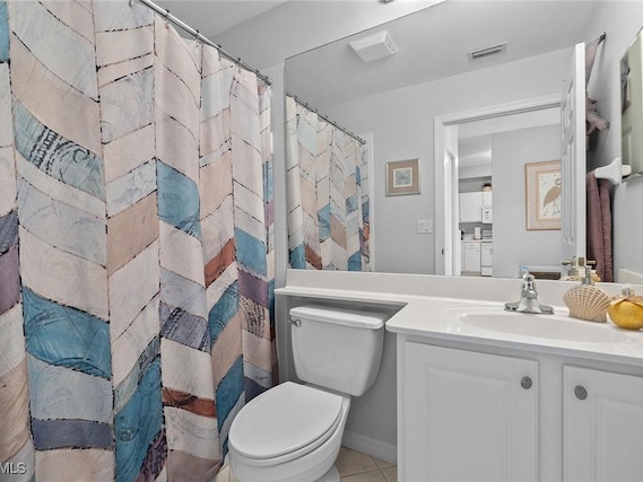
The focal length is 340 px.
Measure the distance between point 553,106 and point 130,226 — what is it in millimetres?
1638

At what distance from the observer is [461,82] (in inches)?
58.5

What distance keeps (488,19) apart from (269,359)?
185cm

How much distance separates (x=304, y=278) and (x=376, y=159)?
725mm

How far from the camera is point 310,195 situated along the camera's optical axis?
1896 mm

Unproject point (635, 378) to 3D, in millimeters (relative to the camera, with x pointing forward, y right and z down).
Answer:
(839, 743, 327)

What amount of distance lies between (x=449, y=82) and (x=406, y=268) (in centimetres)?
84

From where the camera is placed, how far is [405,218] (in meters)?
1.64

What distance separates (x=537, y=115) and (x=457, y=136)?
29 cm

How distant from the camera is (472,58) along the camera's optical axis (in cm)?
147

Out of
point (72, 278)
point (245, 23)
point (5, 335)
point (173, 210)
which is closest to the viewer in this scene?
point (5, 335)

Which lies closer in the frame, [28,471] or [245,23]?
[28,471]

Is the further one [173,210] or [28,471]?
[173,210]

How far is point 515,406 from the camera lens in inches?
37.4

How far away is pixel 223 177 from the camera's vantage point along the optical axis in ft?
4.99

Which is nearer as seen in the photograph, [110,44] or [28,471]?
[28,471]

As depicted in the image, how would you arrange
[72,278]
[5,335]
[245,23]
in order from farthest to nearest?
[245,23], [72,278], [5,335]

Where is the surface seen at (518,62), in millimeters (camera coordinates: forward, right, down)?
(1386, 777, -709)

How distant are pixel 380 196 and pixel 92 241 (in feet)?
3.97

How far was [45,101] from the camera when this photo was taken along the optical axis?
989mm

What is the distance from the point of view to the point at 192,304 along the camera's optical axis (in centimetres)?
135

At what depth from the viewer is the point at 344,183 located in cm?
180

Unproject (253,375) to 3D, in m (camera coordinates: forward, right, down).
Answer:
(1.72, -0.35, 0.68)
